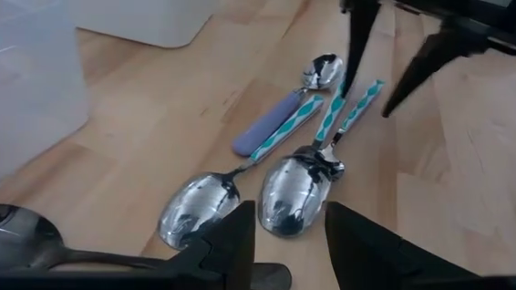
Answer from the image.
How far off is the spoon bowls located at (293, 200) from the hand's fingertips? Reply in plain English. The spoon bowls located at (293, 200) are located 2.8 in from the end effector's fingertips.
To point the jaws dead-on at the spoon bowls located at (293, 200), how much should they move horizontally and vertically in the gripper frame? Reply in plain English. The in-plane displacement from the gripper axis to the spoon bowls located at (293, 200) amounts to 0.2 in to the right and 1.0 in down.
